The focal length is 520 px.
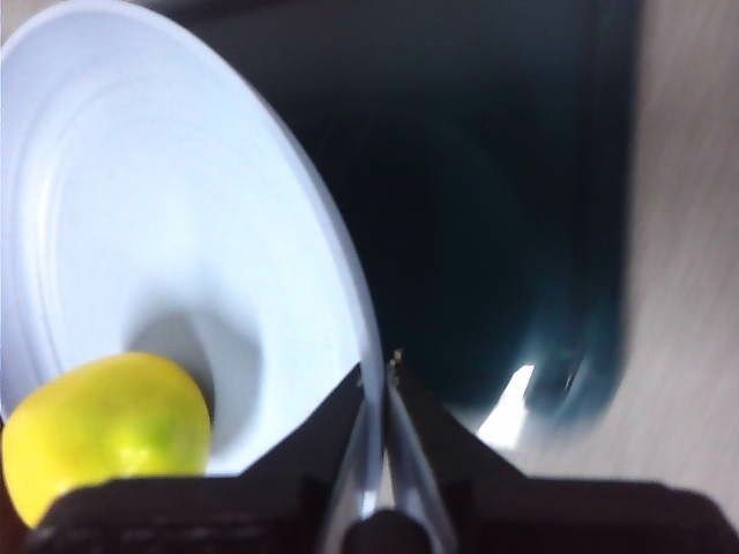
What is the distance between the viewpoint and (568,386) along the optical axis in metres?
0.17

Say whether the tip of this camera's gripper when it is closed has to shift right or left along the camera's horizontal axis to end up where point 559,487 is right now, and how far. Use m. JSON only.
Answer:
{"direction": "right", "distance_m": 0.019}

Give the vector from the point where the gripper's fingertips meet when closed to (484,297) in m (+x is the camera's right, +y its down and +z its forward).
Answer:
(0.035, -0.022, 0.053)

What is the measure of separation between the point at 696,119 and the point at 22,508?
22.3 cm

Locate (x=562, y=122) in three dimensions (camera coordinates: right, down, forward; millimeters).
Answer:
(56, -47, 160)

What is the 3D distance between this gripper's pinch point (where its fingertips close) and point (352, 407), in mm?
21

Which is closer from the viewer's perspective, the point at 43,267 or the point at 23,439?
the point at 23,439

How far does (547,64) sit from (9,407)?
9.47 inches

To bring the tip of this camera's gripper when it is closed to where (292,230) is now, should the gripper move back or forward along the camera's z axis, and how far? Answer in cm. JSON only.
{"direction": "forward", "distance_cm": 2.6}

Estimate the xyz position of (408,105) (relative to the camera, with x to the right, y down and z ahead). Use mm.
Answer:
(10, -58, 179)

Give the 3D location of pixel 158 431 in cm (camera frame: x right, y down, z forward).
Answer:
(-6.9, 4.9, 16.3)

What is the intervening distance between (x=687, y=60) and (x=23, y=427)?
0.22m

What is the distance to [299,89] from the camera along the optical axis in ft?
0.65

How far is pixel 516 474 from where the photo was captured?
0.261ft

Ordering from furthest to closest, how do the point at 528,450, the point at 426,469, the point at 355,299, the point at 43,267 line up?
the point at 43,267 → the point at 528,450 → the point at 355,299 → the point at 426,469

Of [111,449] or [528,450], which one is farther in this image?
[528,450]

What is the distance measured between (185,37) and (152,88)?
22mm

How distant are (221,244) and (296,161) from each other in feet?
0.17

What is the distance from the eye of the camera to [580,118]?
15.8 centimetres

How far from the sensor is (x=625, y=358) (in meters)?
0.16

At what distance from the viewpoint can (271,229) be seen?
15.4 centimetres

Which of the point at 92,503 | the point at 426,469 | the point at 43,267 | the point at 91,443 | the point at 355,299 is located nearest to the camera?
the point at 92,503

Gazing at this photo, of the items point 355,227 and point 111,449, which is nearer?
point 111,449

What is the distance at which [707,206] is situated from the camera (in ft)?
0.49

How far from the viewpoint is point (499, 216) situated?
0.17 metres

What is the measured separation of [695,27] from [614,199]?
0.168 ft

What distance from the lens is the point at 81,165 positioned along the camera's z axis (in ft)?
0.62
